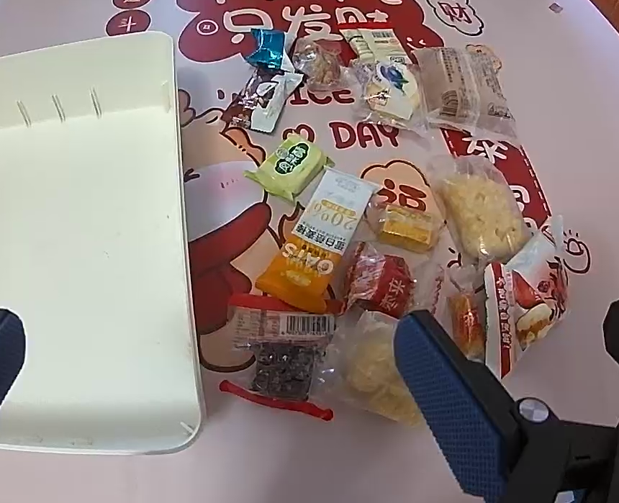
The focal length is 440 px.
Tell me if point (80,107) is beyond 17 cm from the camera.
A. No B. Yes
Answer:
B. Yes
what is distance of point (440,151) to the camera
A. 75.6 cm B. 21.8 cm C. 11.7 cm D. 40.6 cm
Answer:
D. 40.6 cm
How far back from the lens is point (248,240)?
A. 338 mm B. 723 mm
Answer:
A. 338 mm
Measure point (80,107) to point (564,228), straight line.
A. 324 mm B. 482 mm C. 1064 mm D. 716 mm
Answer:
B. 482 mm
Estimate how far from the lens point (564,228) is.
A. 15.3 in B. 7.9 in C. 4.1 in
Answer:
A. 15.3 in
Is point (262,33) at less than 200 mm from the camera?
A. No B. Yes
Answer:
A. No
